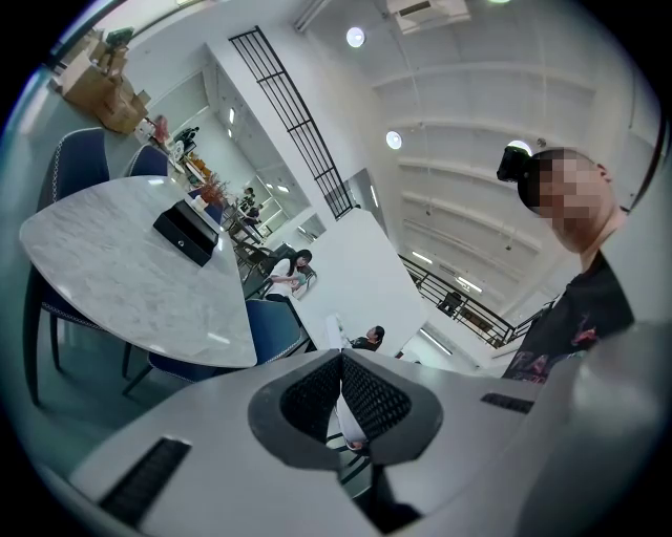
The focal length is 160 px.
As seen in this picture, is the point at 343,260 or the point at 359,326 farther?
the point at 343,260

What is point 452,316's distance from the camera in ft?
11.71

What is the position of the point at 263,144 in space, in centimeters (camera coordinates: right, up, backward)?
(-202.9, 344.1, -338.3)

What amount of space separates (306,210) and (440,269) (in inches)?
216.32

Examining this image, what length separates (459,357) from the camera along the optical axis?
300.8cm

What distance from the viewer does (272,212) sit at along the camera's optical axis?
5.67 m

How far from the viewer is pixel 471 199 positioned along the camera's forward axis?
141.41 inches

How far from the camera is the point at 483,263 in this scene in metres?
4.47

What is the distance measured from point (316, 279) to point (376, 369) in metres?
3.55

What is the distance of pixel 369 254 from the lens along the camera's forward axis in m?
3.57

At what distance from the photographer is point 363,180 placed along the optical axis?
5024mm

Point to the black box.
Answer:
[186, 233]

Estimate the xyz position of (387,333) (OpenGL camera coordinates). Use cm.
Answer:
(81.5, -101.7, -245.2)

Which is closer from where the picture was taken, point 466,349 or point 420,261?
point 466,349

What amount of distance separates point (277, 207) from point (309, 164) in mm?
2480

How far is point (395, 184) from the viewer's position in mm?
5210

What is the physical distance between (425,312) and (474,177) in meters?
3.92

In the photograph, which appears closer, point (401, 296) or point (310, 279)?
point (401, 296)
